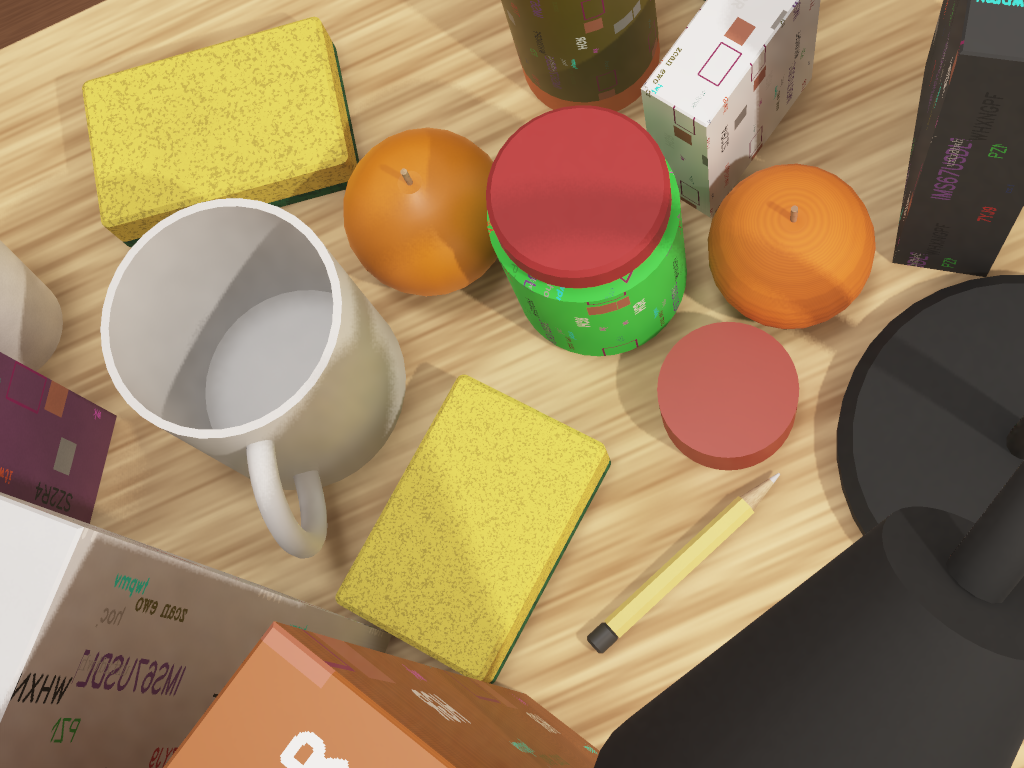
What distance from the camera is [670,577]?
524 mm

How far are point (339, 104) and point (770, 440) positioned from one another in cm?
22.7

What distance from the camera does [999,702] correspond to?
25.7 cm

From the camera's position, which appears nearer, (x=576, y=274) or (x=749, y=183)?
(x=576, y=274)

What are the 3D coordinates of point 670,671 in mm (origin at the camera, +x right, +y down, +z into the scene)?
(59, 108, 524)

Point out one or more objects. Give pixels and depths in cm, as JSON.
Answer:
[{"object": "mug", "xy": [247, 347], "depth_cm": 57.9}]

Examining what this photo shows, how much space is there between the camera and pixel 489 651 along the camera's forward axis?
50.8cm

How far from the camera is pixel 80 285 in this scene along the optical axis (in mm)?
603

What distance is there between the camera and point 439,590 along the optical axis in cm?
51.6

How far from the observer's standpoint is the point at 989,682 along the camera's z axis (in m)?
0.255

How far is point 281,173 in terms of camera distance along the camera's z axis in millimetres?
572

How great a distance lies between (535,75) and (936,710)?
0.367 m

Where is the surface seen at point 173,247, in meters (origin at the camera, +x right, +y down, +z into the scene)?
(-0.123, -0.050, 0.508)

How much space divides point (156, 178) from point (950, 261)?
1.054 ft

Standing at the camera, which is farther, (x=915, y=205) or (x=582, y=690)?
(x=582, y=690)

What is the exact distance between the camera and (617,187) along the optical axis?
1.556 feet

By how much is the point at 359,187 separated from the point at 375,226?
1.8cm

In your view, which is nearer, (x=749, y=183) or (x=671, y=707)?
(x=671, y=707)
